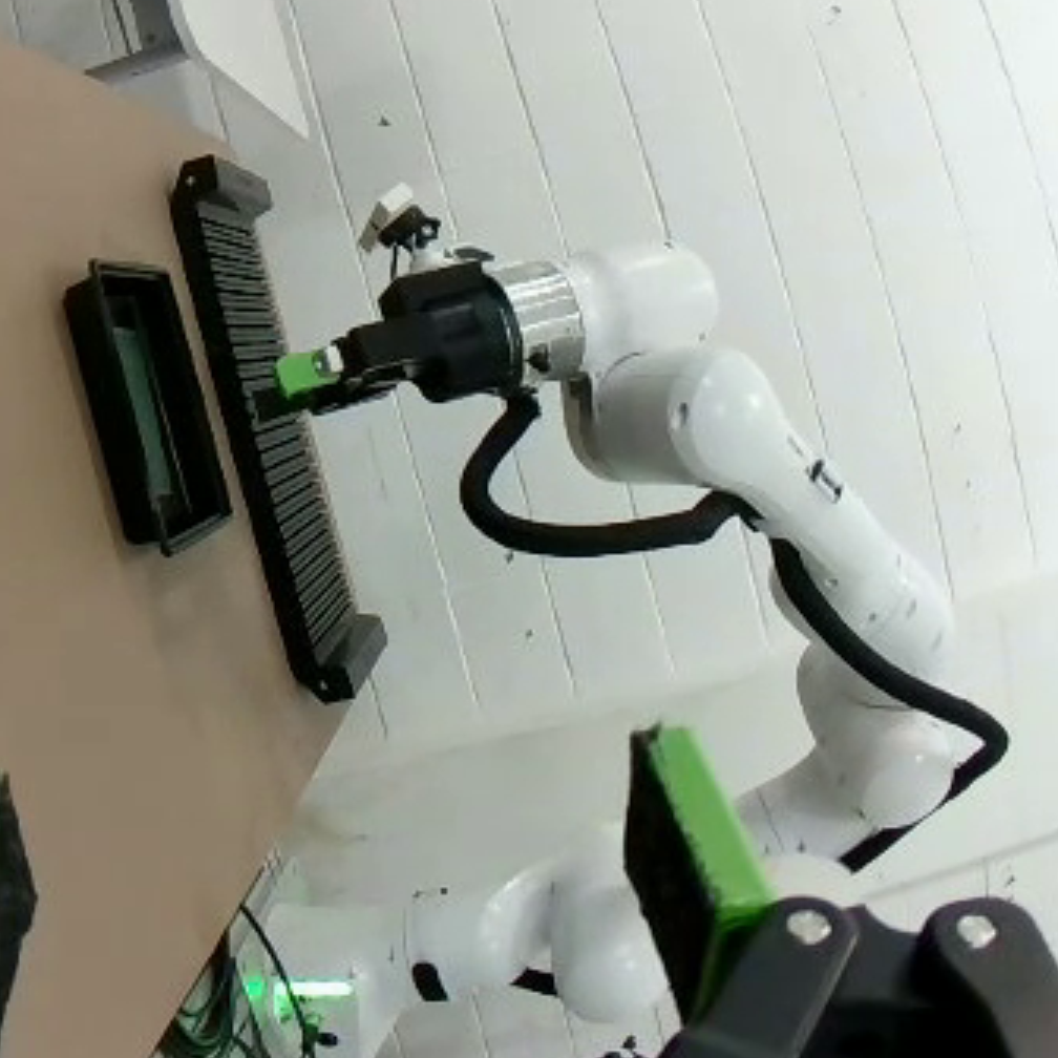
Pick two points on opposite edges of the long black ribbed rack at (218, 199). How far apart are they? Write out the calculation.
True size ~ 46.8 cm
Edges: (208, 160), (347, 696)
Apparent size = sqrt((347 - 208)**2 + (696 - 160)**2) = 554 px
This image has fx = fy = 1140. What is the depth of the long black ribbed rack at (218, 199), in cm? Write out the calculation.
Distance from the camera = focal length * true size / apparent size = 1140 * 46.8 / 554 = 96.3 cm
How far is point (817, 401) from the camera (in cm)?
201.9
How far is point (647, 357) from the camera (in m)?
0.761
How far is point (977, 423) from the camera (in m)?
1.959
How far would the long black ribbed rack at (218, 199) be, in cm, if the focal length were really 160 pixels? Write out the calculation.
Distance from the camera = focal length * true size / apparent size = 160 * 46.8 / 554 = 13.5 cm
